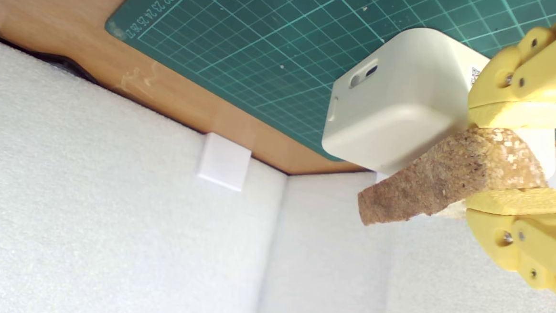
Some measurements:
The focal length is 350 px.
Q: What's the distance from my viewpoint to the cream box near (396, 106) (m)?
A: I'd estimate 0.217 m.
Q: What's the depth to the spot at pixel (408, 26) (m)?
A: 0.230 m.
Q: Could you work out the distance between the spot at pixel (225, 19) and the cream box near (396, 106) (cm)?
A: About 14.0 cm apart.
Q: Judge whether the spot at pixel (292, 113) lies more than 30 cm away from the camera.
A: yes
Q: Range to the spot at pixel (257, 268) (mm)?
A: The camera is 564 mm from the spot at pixel (257, 268).
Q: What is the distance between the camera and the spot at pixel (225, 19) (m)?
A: The camera is 0.265 m from the spot at pixel (225, 19).
